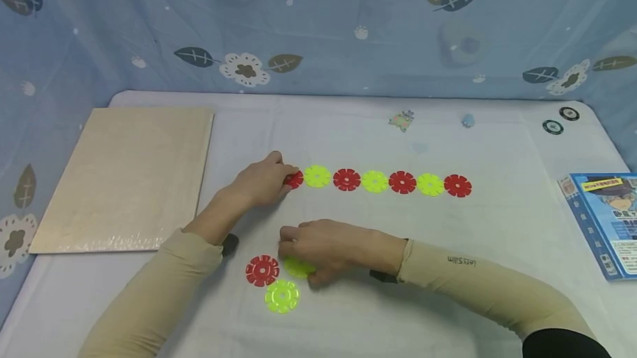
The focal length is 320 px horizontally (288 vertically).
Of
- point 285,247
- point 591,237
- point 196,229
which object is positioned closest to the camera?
point 196,229

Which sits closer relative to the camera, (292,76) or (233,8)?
(233,8)

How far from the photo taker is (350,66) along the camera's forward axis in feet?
1.86

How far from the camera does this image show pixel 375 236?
40.2 centimetres

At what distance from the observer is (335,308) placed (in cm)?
46.6

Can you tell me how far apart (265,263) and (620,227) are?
55.0cm

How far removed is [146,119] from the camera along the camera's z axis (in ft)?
1.99

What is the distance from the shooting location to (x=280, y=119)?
2.058 feet

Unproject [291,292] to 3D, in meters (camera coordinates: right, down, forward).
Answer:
(-0.038, 0.178, 0.474)

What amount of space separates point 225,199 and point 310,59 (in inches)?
12.33

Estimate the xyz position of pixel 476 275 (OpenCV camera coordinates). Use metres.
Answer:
(0.179, 0.121, 0.372)

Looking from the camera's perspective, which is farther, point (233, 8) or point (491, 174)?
point (491, 174)

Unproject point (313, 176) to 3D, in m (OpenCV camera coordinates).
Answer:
(-0.008, -0.006, 0.572)

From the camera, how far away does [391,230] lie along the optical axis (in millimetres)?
532

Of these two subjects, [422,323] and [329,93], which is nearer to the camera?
[422,323]

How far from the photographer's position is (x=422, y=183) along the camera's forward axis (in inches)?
22.41

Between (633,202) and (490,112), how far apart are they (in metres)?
0.29

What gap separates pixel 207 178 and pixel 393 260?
13.60 inches

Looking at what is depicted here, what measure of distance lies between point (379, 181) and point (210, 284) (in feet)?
1.05

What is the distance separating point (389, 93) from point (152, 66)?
1.504ft

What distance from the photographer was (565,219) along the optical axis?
1.766 feet

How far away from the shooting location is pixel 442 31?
19.03 inches

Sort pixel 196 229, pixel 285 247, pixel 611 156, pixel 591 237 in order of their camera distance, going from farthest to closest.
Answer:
pixel 611 156, pixel 591 237, pixel 285 247, pixel 196 229
